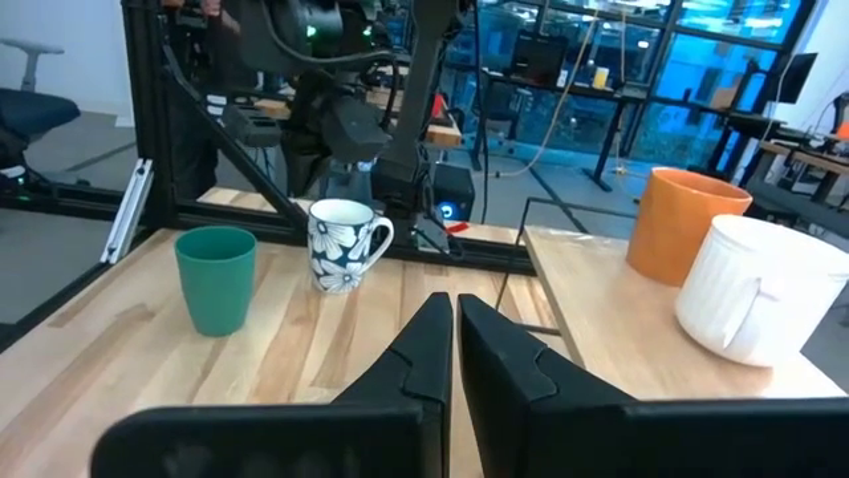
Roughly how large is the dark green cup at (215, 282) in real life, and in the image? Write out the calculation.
Real size ≈ 11.9 cm
Edge pixels: (215, 226), (215, 336)
Size in pixels = 336 - 226 = 110 px
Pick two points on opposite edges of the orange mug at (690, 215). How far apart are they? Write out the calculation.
Real size ≈ 11.5 cm
Edge pixels: (666, 283), (705, 177)
Size in pixels = sqrt((705 - 666)^2 + (283 - 177)^2) = 113 px
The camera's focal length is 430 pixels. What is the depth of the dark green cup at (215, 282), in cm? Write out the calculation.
Distance = focal length * real size / size in pixels = 430 * 11.9 / 110 = 46.5 cm
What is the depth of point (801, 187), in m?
3.216
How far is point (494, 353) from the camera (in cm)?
7.5
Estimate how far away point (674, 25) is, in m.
4.358
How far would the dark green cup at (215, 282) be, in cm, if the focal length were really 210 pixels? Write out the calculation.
Distance = focal length * real size / size in pixels = 210 * 11.9 / 110 = 22.7 cm
